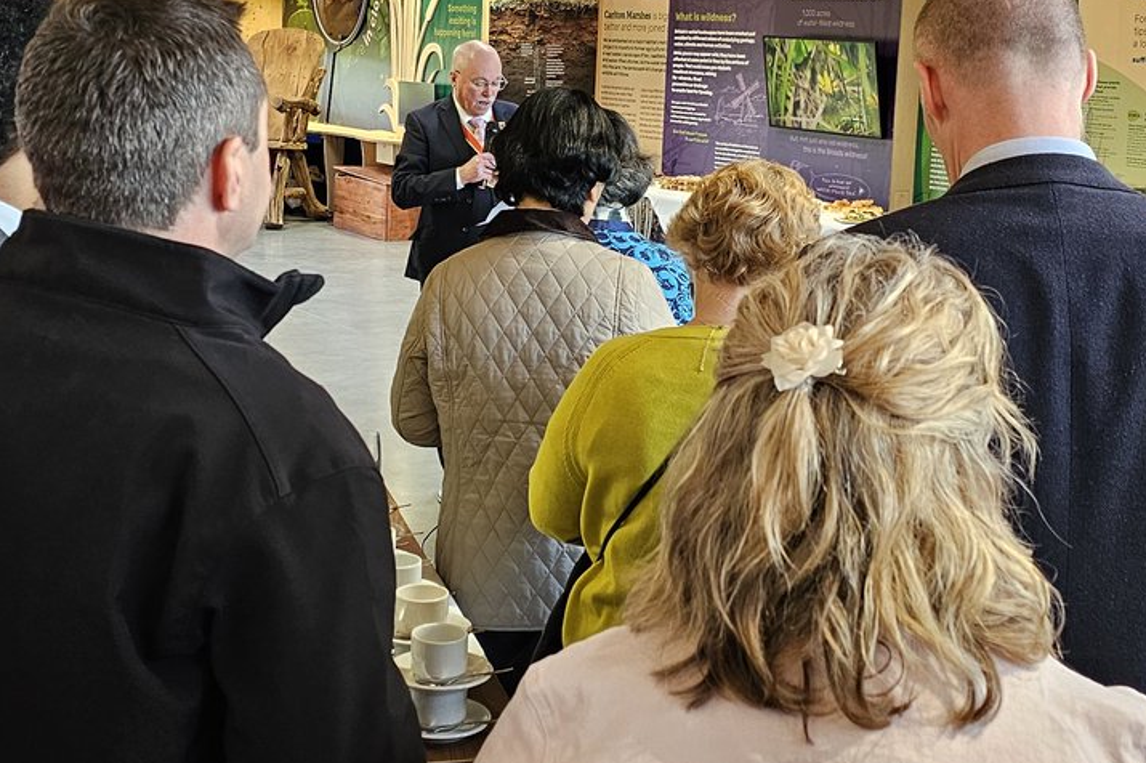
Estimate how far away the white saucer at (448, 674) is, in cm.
216.0
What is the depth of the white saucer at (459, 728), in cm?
208.6
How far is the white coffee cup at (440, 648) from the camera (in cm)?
211.5
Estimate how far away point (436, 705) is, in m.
2.090
